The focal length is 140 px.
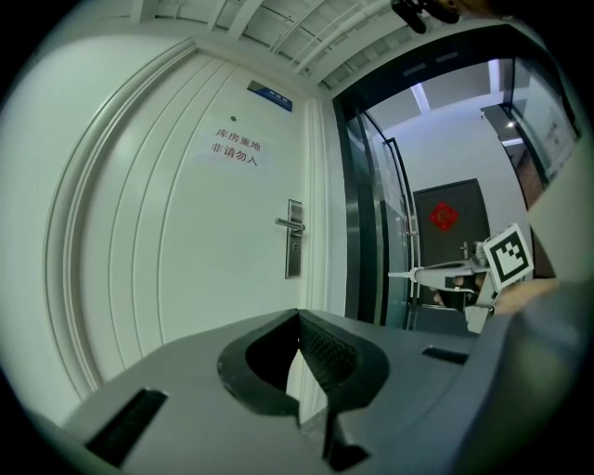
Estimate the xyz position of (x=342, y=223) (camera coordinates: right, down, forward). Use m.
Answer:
(0.249, -0.086, 0.786)

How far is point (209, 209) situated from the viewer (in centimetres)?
40.3

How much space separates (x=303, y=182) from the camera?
2.220ft

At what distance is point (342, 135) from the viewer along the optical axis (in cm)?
94.2

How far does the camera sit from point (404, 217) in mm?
1174

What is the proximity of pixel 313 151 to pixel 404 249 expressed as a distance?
3.584 ft

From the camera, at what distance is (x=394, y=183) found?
112.2 centimetres

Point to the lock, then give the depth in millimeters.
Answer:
[294, 240], 589 millimeters

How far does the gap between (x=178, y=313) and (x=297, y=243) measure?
493mm

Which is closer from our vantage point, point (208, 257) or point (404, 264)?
point (208, 257)

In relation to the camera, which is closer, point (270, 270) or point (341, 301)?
point (270, 270)

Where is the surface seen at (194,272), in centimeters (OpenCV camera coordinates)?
(-31.1, 10.3, 35.5)

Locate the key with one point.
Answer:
(408, 274)

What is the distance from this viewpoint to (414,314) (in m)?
1.08

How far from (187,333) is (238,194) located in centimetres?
49.0

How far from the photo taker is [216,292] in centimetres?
38.7

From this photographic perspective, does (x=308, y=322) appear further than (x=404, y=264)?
No

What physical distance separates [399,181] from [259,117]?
4.953ft

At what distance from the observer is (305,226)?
2.084ft
